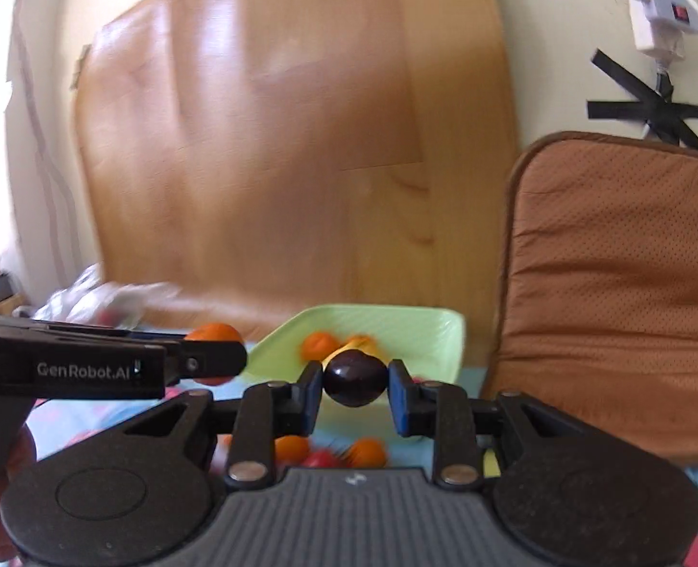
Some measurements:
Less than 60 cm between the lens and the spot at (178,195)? Yep
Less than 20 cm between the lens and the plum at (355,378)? Yep
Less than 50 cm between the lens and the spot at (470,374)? Yep
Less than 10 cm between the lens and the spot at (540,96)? Nope
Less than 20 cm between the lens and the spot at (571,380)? Nope
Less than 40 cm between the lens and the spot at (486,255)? Yep
